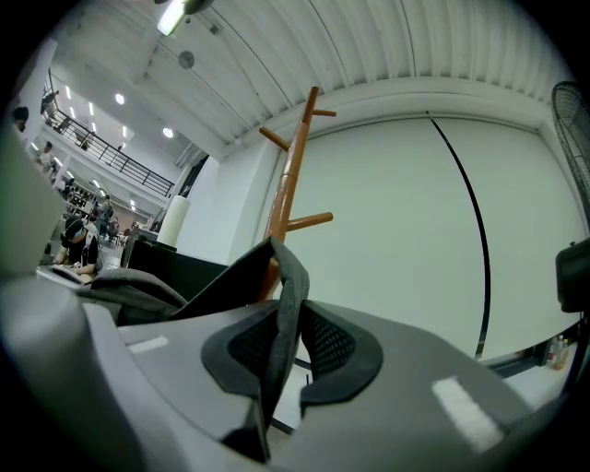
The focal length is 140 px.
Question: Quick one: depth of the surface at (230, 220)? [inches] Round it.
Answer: Approximately 49 in.

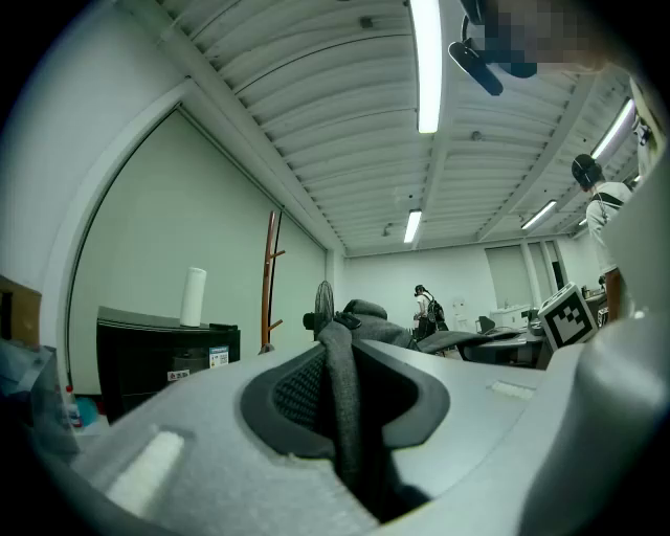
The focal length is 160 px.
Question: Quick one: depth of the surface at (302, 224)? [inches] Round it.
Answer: Approximately 106 in.

